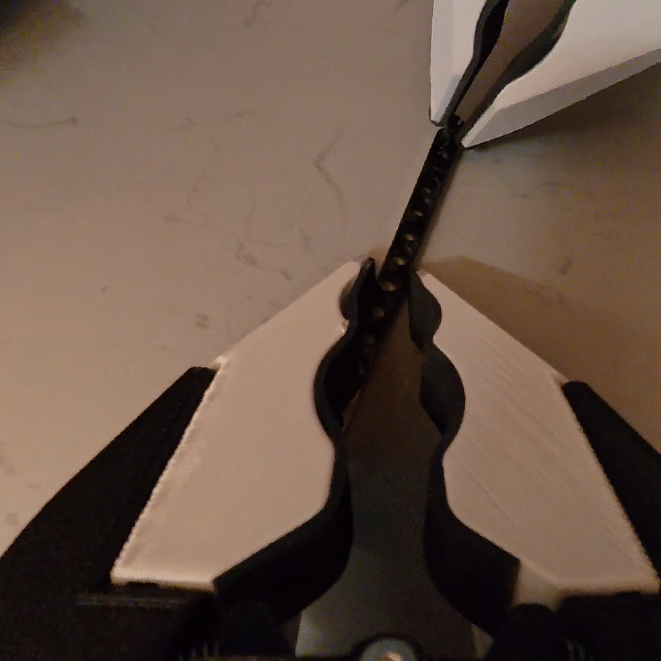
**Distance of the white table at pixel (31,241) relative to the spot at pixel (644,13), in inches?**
It's about 5.9 in.

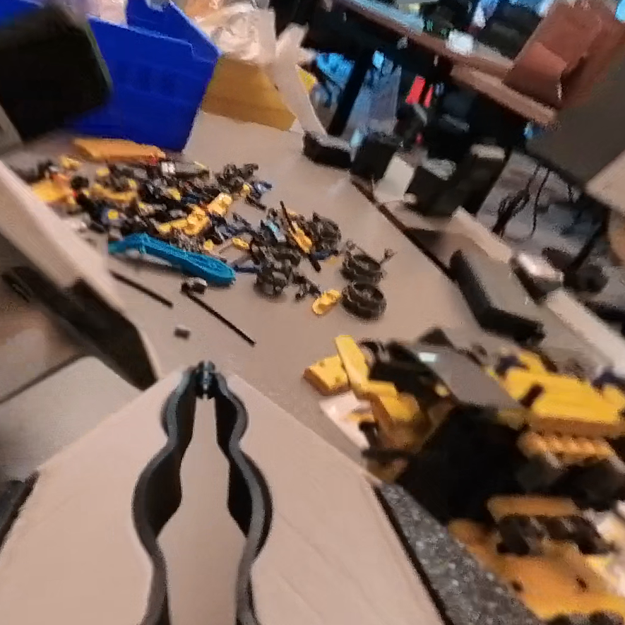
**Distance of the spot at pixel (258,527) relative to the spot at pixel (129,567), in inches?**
It's about 1.0 in.

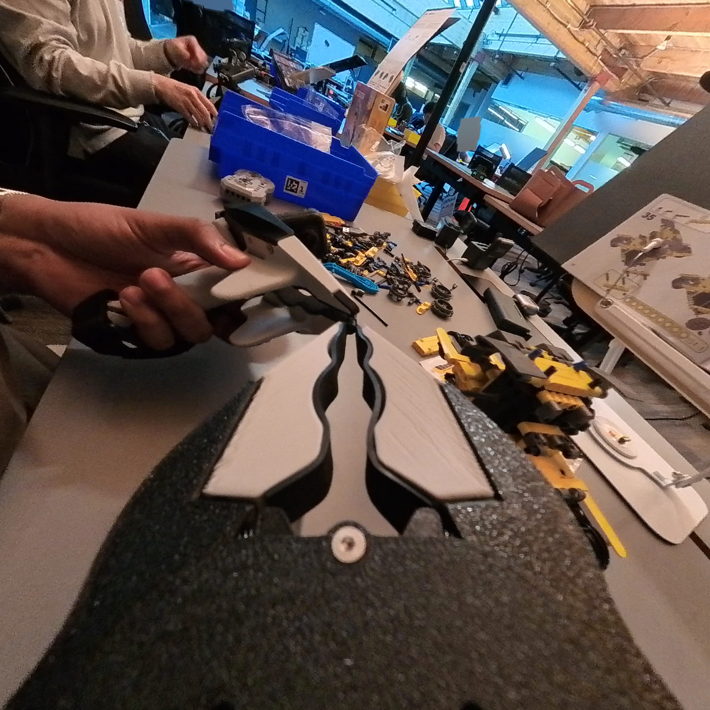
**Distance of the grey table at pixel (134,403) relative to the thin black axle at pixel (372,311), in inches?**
It's about 11.1 in.

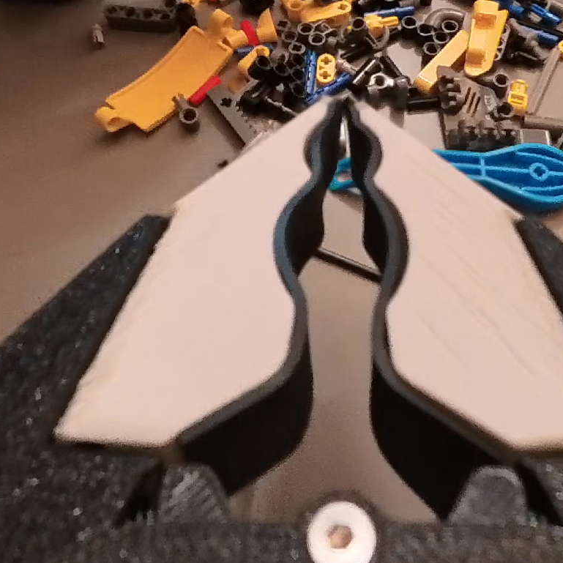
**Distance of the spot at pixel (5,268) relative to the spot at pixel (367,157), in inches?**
It's about 6.3 in.

